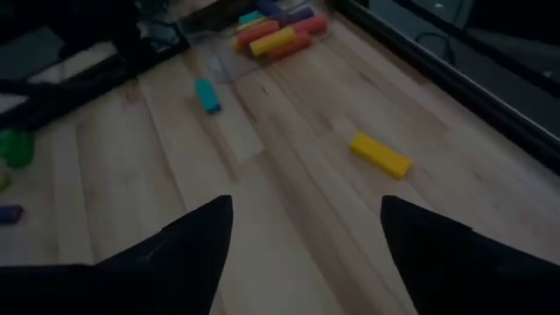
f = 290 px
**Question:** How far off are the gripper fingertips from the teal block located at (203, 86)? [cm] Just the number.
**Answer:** 42.2

